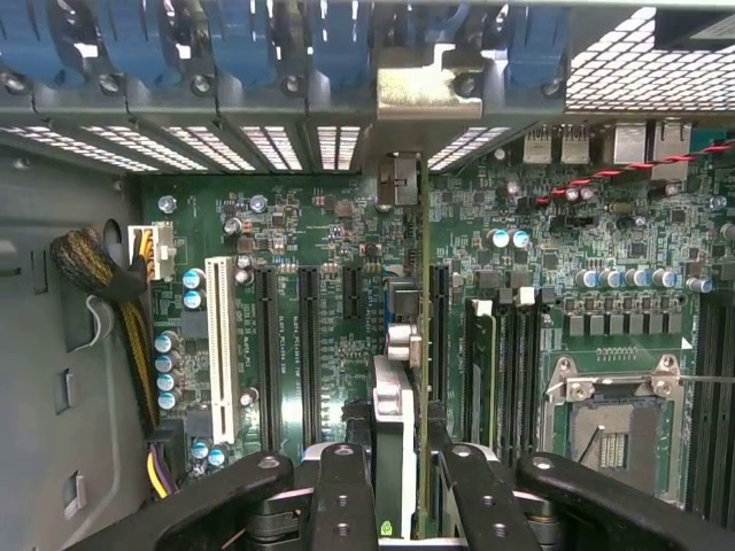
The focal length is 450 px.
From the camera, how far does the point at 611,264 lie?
22.6 centimetres

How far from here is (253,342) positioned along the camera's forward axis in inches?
8.52

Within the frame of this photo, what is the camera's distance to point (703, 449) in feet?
0.780

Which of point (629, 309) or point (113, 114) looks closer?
point (113, 114)

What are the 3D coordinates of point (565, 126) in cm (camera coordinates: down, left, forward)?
(-6.9, -8.9, 20.1)

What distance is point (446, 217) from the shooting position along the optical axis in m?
0.218

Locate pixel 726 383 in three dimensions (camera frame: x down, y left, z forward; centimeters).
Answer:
(5.4, -18.8, 23.3)

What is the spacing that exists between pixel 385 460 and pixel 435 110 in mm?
92

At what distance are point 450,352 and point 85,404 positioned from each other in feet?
0.518

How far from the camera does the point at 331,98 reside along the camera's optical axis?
0.104 metres

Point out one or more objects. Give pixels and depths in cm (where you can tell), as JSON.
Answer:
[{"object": "gpu", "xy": [397, 379]}, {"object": "CPU socket", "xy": [603, 425], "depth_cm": 23.2}]

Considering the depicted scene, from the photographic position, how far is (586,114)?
183 mm

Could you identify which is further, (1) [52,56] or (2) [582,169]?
(2) [582,169]

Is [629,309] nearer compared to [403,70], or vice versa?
[403,70]

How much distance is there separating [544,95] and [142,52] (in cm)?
8.9

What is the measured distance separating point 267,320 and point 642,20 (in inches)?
6.93

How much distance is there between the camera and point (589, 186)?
0.220 metres

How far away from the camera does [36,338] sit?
142mm
